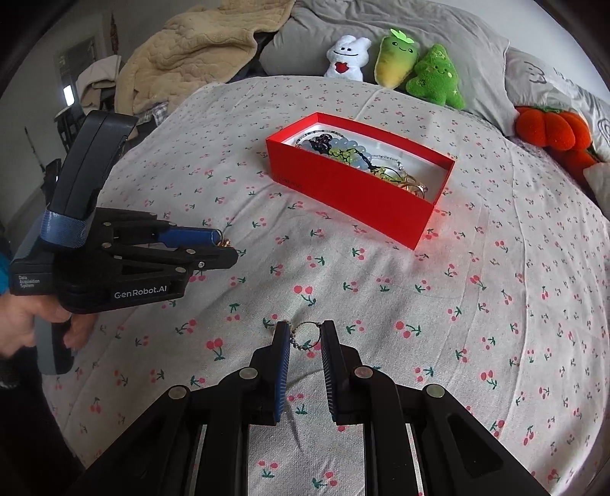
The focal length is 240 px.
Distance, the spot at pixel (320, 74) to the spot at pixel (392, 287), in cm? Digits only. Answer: 76.6
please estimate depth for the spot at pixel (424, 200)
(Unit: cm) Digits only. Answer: 15.3
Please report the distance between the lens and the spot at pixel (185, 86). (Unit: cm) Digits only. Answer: 59.9
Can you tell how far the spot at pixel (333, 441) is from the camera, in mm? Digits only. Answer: 103
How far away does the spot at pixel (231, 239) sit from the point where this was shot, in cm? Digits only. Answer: 20.3
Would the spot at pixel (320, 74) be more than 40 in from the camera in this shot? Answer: no
